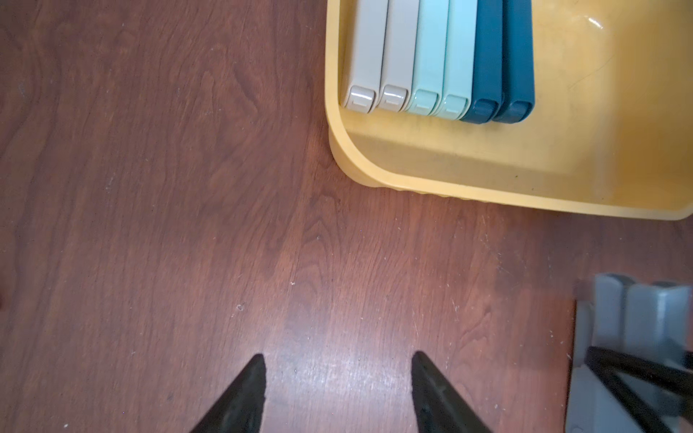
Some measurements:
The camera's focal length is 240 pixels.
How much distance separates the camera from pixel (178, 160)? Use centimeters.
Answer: 19.3 centimetres
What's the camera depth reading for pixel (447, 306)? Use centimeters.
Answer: 23.7 centimetres
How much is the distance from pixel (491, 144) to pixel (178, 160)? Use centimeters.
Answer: 29.4 centimetres
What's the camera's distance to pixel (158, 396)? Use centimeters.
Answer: 18.1 centimetres
